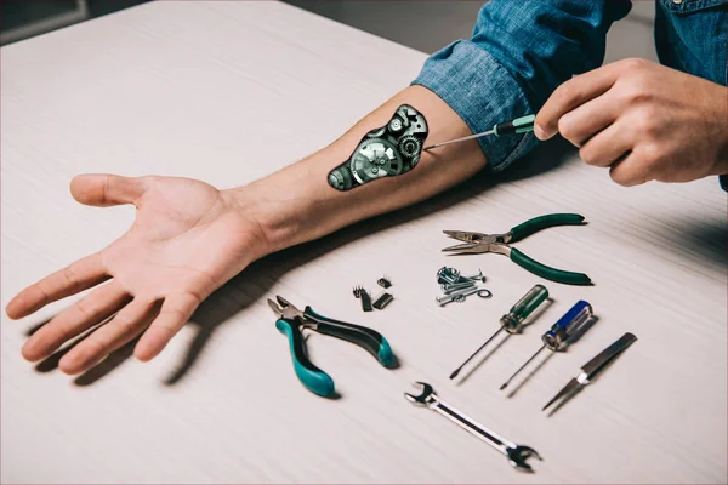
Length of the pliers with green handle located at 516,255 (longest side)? approx. 12.4 centimeters
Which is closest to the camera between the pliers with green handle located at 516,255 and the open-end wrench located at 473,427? the open-end wrench
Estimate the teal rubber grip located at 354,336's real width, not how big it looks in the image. approx. 1.4 centimeters
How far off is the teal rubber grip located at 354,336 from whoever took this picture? approx. 77.8 centimeters
